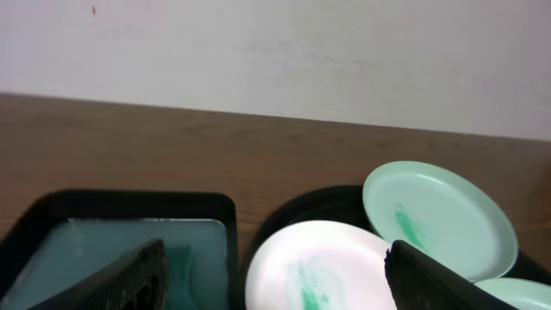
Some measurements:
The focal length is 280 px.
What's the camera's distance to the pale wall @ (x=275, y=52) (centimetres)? About 56 cm.
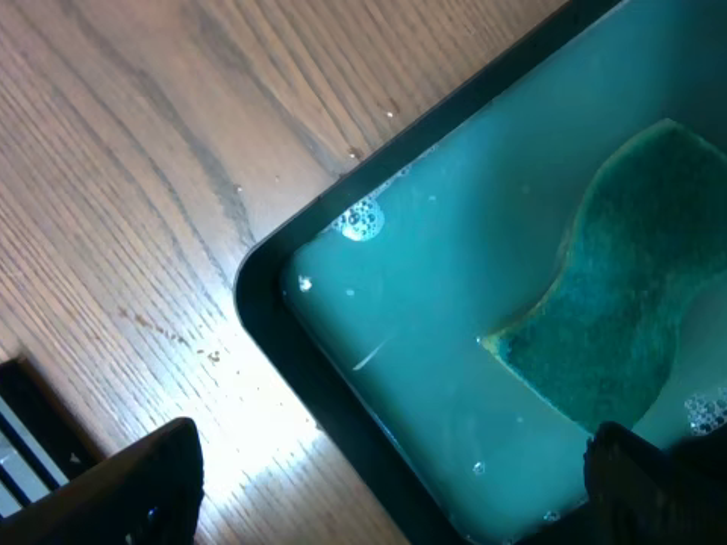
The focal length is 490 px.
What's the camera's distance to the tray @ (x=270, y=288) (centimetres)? About 22 cm.
